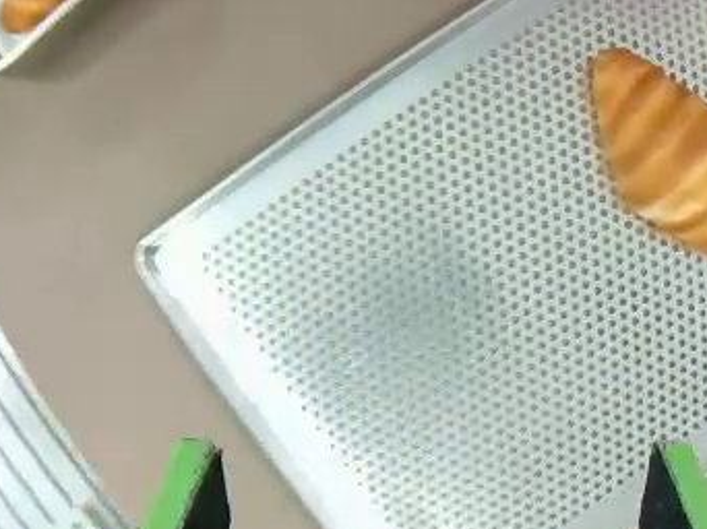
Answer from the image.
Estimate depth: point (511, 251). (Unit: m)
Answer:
0.418m.
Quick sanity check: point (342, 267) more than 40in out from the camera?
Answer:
Nope.
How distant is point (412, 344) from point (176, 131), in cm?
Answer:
18.6cm.
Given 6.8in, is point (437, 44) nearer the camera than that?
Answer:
Nope.
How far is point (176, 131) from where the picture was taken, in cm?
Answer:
43.2cm.
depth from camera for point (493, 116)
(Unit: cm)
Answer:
41.4cm.
